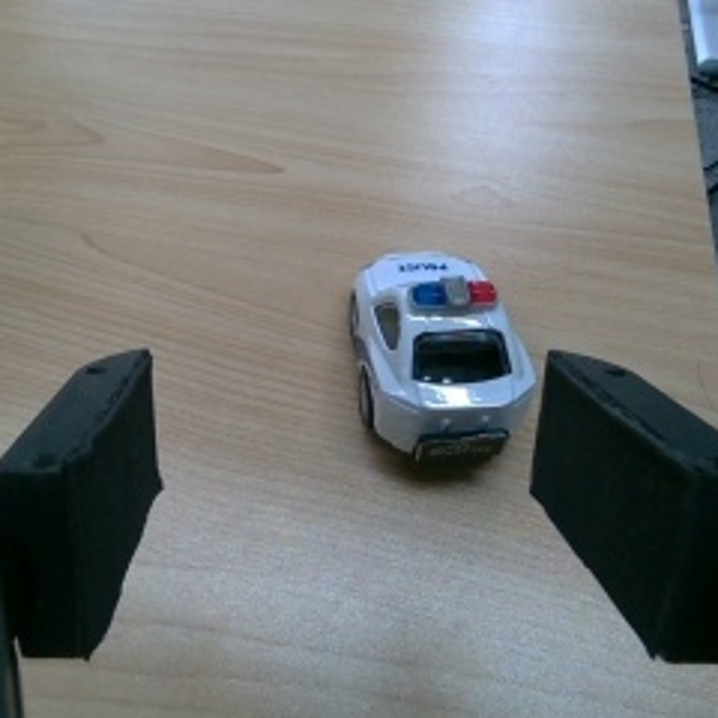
[request] How wide must the gripper open to fit around the small white toy police car? (in cm) Roughly is fine. Format: JSON
[reply] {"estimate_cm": 4}
[request] Tell me the distance from the viewpoint to the small white toy police car. (in cm) Roughly is fine. Format: JSON
[reply] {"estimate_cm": 16}
